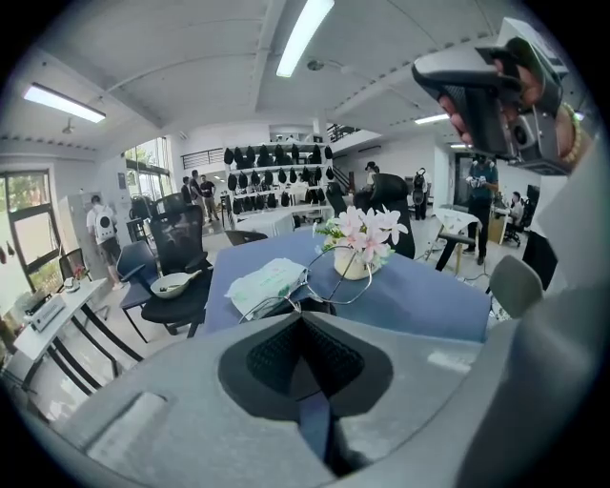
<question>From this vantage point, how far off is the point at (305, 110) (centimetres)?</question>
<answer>260.7 cm</answer>
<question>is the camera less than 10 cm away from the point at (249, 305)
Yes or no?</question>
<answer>no</answer>
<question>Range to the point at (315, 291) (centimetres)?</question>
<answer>34.8 cm</answer>
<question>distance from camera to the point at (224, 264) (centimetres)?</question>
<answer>51.8 cm</answer>
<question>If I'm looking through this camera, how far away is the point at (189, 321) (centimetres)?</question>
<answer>75.3 cm</answer>
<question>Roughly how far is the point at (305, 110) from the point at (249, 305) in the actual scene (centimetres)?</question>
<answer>391.5 cm</answer>
